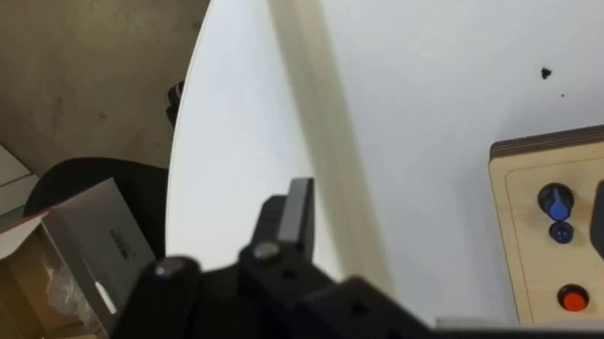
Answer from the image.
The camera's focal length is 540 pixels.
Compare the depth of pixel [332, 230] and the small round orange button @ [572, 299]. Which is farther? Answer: pixel [332, 230]
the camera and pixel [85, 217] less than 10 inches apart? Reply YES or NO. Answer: NO
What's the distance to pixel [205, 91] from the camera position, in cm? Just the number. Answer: 33.3
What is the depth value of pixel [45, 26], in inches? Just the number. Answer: 49.3
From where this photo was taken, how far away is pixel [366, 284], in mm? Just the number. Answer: 100
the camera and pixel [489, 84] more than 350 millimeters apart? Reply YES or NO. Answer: NO
